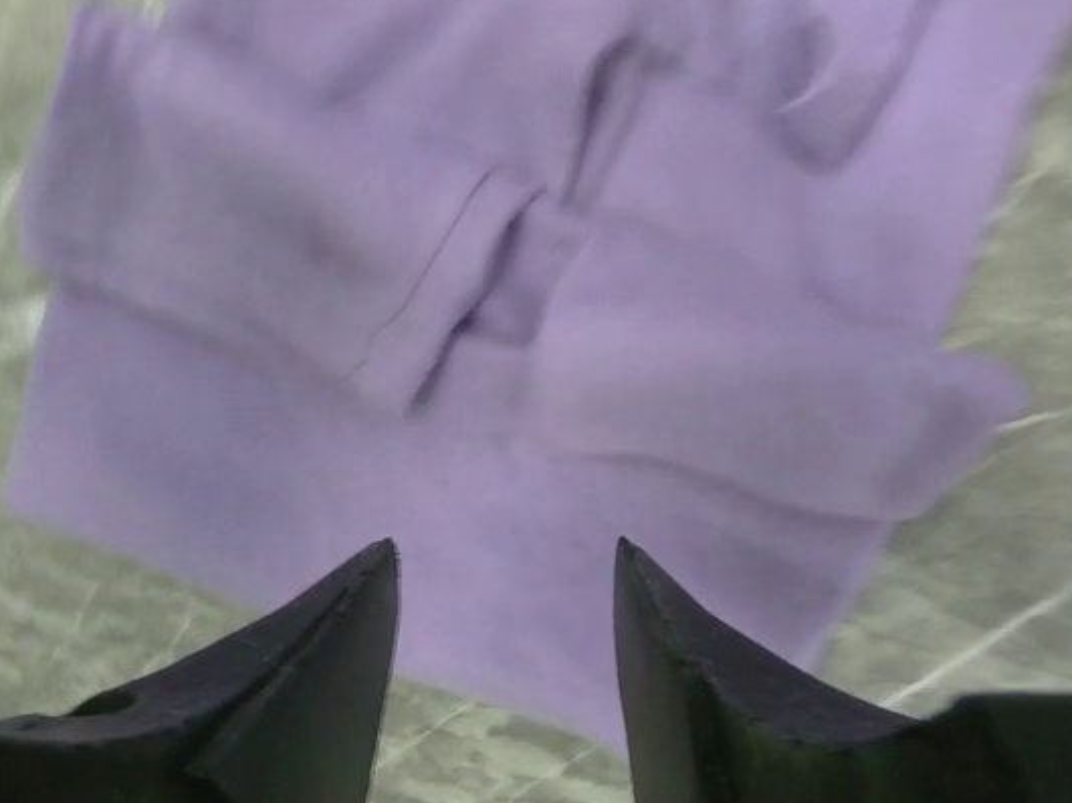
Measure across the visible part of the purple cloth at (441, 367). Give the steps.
True span: about 26.2 cm
Endpoints: (33, 367), (1002, 367)
Span in pixels = 1002 - 33 = 969 px
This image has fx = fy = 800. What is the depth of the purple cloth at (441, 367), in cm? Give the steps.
Depth = focal length * true span / span in pixels = 800 * 26.2 / 969 = 21.6 cm
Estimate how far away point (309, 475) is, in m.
0.238
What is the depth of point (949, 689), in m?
0.235
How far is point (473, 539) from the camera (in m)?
0.238
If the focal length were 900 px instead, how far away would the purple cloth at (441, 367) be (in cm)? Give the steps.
Depth = focal length * true span / span in pixels = 900 * 26.2 / 969 = 24.3 cm
